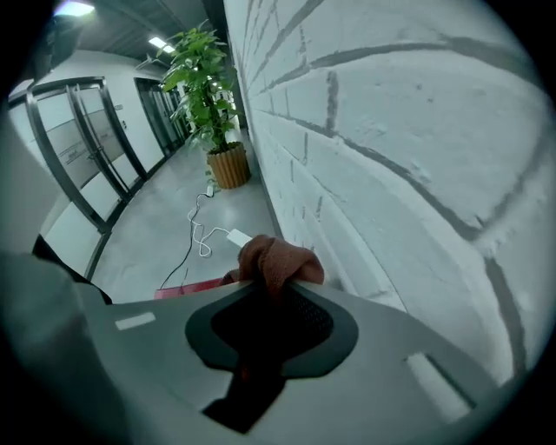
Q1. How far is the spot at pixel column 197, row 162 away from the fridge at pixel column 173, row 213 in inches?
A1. Not in frame.

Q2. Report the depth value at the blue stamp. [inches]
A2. Can't see any blue stamp.

